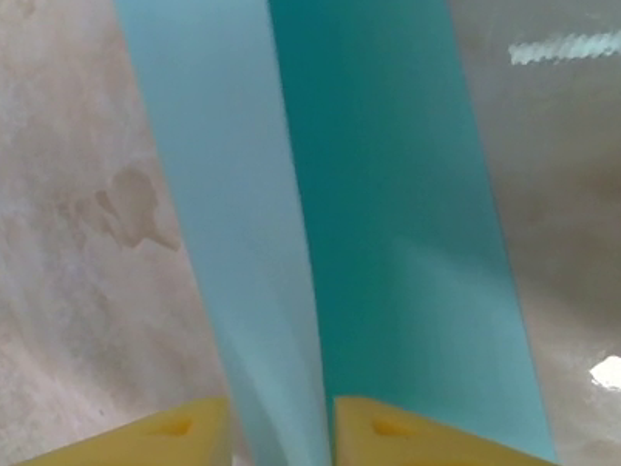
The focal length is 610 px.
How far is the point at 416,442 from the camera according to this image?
7.6 cm

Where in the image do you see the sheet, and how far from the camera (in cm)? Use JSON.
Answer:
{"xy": [371, 172], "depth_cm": 12.2}

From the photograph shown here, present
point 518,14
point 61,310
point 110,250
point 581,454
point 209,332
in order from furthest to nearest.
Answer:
point 61,310
point 110,250
point 209,332
point 581,454
point 518,14

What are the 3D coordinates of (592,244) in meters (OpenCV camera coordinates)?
(0.045, 0.002, 0.098)

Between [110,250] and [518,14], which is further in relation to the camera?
[110,250]

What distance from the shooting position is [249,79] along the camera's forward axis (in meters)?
0.137

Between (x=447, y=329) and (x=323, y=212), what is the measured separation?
36 millimetres

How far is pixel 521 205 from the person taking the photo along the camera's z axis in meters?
0.104

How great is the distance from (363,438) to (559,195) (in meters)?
0.051

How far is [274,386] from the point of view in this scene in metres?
0.171

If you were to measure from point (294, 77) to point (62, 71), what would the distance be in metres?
0.106

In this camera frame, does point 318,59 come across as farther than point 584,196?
Yes

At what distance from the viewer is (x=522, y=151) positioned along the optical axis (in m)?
0.101

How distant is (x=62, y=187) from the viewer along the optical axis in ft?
0.737

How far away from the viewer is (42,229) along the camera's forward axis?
25.2 cm

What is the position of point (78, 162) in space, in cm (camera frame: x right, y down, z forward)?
(-8.2, -2.5, 20.9)

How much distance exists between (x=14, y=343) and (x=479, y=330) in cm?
29.7

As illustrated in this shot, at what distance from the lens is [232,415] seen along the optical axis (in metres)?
0.192
